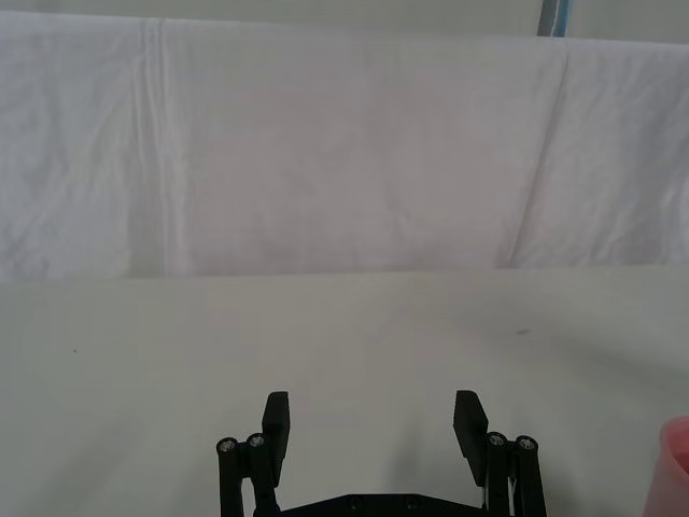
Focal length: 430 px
between point [563, 369] and point [624, 489] which is further from camera
Point [563, 369] is deeper.

Please give distance of point [563, 369] from point [360, 173].
Straight line: 33.8 cm.

What's the distance from my viewpoint to point [245, 326]?
Maybe 46.2 cm.

please estimate depth for point [434, 106]
It's about 54.5 cm away.

Find which of point [210, 101] and point [382, 363] lies farther from the camera.
Point [210, 101] is further.

